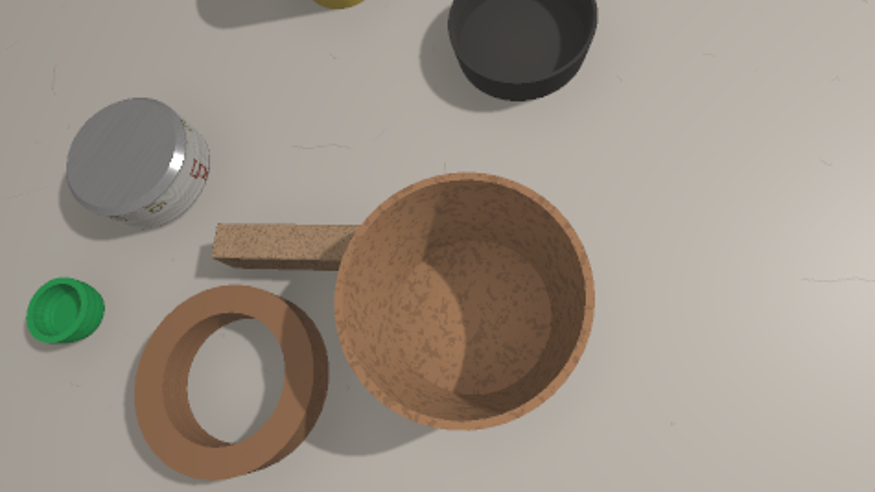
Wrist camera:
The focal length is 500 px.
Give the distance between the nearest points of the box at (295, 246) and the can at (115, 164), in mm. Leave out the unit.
43
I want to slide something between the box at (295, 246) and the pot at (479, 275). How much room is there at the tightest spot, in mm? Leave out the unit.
17
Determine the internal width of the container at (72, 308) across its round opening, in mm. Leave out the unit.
34
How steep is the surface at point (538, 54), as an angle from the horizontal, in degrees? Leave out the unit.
0
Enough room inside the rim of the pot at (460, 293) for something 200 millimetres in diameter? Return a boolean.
false
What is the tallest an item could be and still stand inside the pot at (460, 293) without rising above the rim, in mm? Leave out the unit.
66
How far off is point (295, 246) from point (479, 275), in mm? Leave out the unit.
112
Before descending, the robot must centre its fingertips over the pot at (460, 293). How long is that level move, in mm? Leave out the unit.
74
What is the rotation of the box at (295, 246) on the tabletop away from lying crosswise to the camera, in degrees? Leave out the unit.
4
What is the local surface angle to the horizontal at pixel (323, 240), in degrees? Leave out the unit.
0
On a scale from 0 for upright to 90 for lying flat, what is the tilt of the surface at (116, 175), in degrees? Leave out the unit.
90
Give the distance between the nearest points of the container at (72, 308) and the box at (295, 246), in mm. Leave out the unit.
91
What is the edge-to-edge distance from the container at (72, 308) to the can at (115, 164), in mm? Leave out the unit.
44
